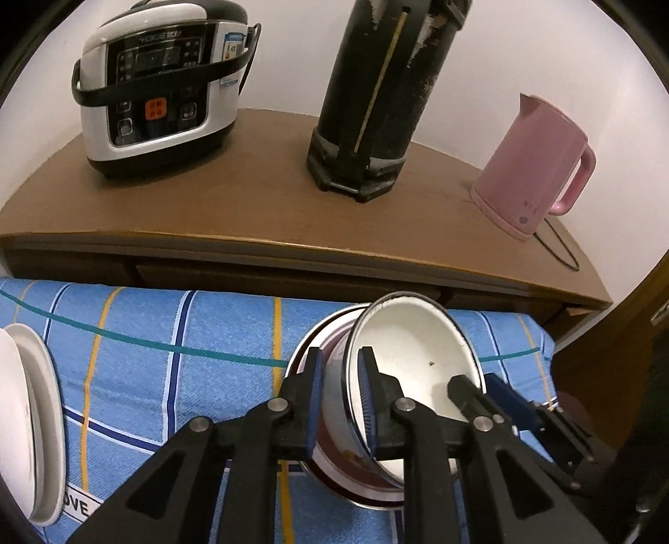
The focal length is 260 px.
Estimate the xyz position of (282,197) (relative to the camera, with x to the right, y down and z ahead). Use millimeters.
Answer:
(-53, -87, 234)

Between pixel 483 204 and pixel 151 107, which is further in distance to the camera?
pixel 483 204

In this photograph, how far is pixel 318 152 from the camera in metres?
0.25

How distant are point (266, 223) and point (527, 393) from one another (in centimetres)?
33.5

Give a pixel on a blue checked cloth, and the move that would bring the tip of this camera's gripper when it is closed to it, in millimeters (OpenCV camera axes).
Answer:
[167,368], offset (-124, 25, 22)

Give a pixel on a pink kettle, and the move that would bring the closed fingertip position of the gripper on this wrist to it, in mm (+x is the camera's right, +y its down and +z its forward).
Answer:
[531,168], offset (292, -214, 140)

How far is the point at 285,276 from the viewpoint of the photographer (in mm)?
228

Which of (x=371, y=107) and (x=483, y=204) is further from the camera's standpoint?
(x=483, y=204)

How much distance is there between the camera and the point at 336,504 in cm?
13.0

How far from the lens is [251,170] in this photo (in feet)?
0.83

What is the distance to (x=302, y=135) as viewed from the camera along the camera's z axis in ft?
1.16

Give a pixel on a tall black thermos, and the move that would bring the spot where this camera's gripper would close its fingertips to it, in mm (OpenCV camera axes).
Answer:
(376,96), offset (34, -194, 38)

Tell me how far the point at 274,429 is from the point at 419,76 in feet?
0.90

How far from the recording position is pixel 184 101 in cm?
16.2

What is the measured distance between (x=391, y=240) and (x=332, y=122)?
135mm

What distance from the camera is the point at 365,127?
19.5cm

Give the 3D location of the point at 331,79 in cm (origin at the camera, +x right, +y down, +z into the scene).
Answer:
(-0.6, -21.6, 20.2)

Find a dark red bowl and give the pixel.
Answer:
(335, 456)

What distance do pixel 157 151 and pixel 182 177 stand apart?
0.04 m

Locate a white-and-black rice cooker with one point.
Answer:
[159, 84]

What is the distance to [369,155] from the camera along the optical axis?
22.1cm
